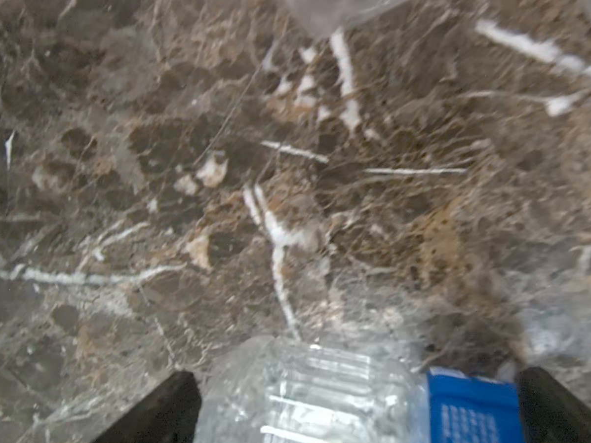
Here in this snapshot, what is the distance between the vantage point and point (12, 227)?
200 millimetres

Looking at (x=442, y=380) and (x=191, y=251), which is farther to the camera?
(x=191, y=251)

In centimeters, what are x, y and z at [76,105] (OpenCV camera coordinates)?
(-10.0, -5.2, 17.6)

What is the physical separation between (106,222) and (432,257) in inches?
6.08

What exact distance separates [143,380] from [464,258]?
0.166m

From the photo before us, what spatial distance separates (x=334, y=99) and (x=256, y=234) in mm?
65

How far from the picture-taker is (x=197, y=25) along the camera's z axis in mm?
149

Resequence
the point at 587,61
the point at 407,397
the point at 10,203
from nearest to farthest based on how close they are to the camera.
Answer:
the point at 587,61 → the point at 407,397 → the point at 10,203

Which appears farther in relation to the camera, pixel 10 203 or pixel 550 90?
pixel 10 203

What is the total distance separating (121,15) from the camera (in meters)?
0.160

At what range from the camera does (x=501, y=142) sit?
114 mm

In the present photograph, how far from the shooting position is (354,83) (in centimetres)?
12.9

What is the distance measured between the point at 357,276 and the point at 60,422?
182mm

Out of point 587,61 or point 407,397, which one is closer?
point 587,61

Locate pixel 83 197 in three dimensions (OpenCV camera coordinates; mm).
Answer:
(-100, -12, 183)

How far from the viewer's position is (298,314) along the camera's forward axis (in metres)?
0.154

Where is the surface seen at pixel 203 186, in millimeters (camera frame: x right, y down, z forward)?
(-40, -15, 160)

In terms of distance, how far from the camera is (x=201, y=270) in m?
0.167

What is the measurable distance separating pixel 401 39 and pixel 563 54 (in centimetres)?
6.0

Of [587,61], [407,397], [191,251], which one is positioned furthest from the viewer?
[191,251]

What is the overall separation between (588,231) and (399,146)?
0.257ft

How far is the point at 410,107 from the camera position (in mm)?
123

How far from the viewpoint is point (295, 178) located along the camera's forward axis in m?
0.145
